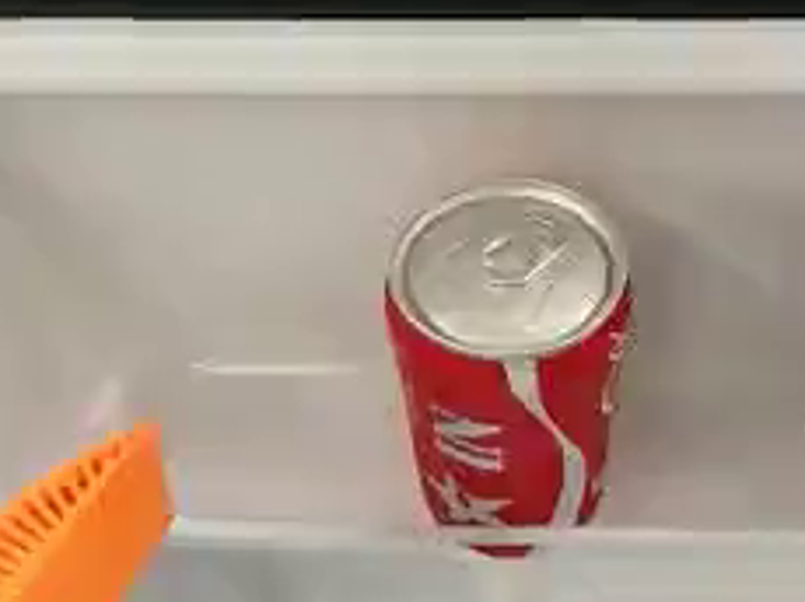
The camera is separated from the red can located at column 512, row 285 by 18.5 cm.
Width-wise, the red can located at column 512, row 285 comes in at 5.0 cm.
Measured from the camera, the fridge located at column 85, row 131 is 21.0 cm away.
